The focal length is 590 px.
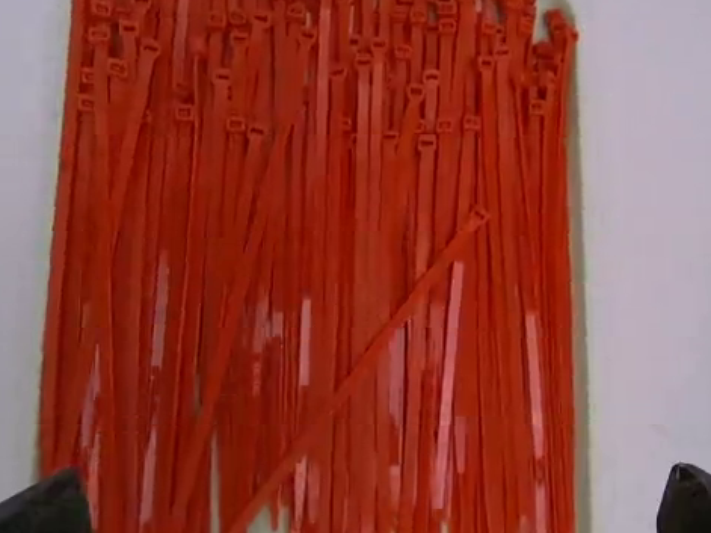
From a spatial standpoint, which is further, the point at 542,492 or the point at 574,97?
the point at 574,97

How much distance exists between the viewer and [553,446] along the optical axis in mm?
294

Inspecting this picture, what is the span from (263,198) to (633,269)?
0.206 meters

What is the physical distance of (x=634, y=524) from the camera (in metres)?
0.302

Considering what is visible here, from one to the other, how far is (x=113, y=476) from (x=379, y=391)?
0.126 m

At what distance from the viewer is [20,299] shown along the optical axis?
271 millimetres

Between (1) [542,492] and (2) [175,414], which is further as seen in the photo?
(1) [542,492]

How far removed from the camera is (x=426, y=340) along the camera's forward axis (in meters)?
0.292

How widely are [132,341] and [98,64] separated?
0.132m

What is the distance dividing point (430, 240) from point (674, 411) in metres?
0.166

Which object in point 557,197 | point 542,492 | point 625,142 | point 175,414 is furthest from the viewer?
point 625,142

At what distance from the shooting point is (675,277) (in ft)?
1.074

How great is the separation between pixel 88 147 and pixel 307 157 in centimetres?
10.2

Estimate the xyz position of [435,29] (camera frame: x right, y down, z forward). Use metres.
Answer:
(0.043, -0.126, 0.316)

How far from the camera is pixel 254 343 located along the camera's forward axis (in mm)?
279

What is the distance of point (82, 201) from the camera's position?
0.276 m

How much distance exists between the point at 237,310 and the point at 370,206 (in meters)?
0.082

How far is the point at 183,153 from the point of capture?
0.285 m

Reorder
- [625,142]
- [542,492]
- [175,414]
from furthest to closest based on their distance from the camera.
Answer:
[625,142] → [542,492] → [175,414]

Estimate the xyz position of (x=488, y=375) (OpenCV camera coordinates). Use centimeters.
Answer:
(6.7, 5.5, 29.4)

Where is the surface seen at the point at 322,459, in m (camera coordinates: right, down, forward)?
(-0.016, 0.091, 0.276)

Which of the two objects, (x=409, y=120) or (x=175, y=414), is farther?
(x=409, y=120)

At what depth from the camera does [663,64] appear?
0.348 meters
